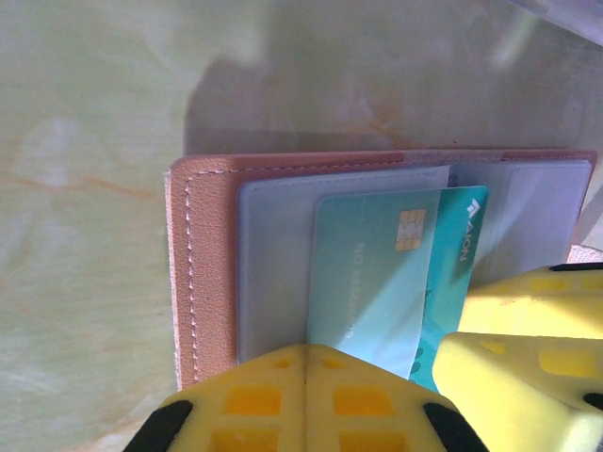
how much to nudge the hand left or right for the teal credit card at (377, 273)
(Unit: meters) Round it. right: 0.02 meters
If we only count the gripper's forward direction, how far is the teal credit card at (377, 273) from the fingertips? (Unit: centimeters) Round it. 1 centimeter
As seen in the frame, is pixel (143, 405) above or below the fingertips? below
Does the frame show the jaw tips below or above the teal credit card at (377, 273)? below
